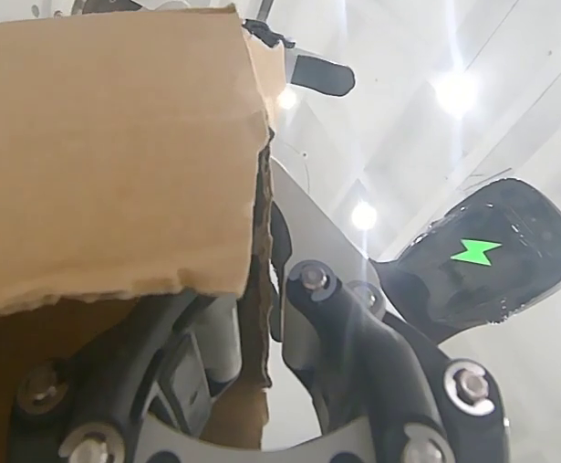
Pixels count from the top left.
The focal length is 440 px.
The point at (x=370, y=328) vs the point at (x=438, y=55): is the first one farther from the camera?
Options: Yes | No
No
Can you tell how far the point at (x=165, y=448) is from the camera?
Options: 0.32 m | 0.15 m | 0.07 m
0.07 m
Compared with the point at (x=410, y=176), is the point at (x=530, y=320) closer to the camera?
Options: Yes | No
Yes
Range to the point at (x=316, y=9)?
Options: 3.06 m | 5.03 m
5.03 m
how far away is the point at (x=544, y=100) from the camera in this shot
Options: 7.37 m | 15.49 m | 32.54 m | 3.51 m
3.51 m
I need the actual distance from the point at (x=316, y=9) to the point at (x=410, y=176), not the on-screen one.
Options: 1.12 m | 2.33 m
2.33 m
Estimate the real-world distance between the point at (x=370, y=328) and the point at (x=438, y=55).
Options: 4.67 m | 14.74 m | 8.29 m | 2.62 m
4.67 m
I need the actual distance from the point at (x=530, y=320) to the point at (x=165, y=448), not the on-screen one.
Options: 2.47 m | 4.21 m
4.21 m
